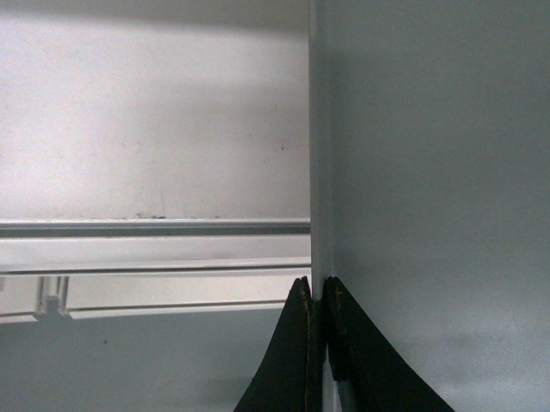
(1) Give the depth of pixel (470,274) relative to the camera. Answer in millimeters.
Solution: 110 millimeters.
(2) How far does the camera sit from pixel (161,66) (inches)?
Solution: 8.7 inches, roughly.
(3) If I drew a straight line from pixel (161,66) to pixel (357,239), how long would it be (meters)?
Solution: That's roughly 0.184 meters.
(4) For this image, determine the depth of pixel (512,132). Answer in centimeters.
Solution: Roughly 12.8 centimeters.
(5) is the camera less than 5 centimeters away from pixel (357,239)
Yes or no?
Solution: No
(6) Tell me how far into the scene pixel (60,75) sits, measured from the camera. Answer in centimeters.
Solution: About 21.0 centimeters.
